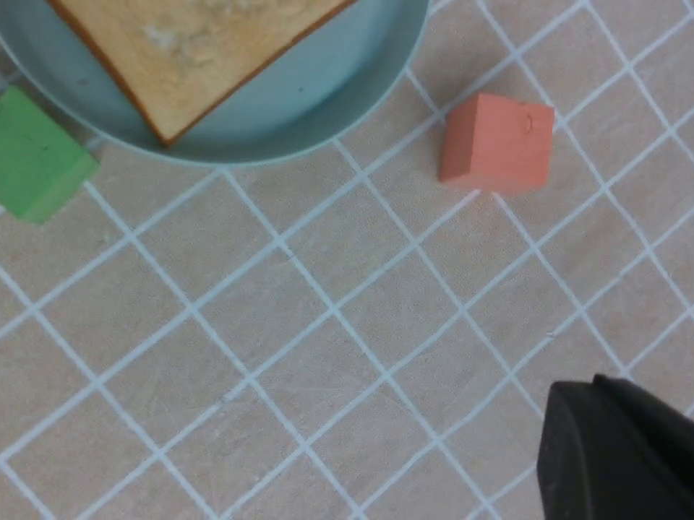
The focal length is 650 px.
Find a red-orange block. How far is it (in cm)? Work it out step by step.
Pixel: (497, 141)
Opposite edges: (444, 136), (551, 152)
Size in the image = sqrt((551 - 444)^2 + (152 - 136)^2) = 108 px
Real size ≈ 4.8 cm
Depth = focal length * real size / size in the image = 650 * 4.8 / 108 = 28.9 cm
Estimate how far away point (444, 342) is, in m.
0.308
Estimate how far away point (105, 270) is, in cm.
27.8
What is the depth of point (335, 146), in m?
0.299
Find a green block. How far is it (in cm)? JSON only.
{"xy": [19, 154], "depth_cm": 24.1}
